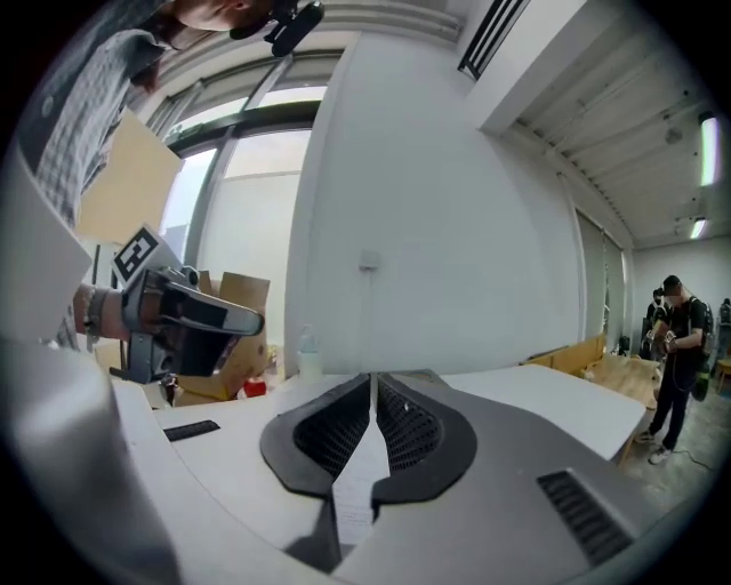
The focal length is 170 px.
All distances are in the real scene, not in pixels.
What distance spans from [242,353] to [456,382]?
2.784ft

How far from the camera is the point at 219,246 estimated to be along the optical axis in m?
1.03

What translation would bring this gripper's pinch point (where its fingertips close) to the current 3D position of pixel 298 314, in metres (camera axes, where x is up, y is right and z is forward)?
(-0.055, -0.316, 0.621)

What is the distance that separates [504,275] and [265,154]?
78.84 inches

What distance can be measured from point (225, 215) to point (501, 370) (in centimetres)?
204.0

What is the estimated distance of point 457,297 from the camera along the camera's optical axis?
82.4cm

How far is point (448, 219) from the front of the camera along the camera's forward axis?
32.97 inches

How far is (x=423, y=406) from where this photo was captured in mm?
68

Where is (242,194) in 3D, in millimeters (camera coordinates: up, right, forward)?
(752, -1011, 1067)

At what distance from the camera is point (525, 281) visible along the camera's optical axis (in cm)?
88.8

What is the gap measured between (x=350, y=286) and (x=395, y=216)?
40.9cm

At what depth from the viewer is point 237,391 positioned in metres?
0.48

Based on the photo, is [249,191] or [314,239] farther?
[249,191]

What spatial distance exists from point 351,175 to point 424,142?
1.770 ft

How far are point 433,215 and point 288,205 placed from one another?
0.98 m

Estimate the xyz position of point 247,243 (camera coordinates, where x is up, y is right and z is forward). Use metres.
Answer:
(0.332, -0.883, 1.051)

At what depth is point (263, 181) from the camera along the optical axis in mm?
1087

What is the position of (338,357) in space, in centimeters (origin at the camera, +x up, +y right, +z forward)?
(-30.5, -15.1, 75.4)

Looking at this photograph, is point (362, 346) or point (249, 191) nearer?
point (362, 346)

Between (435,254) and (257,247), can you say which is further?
(257,247)

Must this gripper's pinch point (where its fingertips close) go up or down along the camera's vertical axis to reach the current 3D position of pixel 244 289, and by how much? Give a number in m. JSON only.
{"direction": "up", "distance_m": 0.057}

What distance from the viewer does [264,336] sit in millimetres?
750

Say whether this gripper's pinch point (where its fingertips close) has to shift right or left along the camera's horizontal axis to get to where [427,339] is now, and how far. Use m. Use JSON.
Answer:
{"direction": "right", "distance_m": 0.279}

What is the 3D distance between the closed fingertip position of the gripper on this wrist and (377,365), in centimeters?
72.5

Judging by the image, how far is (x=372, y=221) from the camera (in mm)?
796
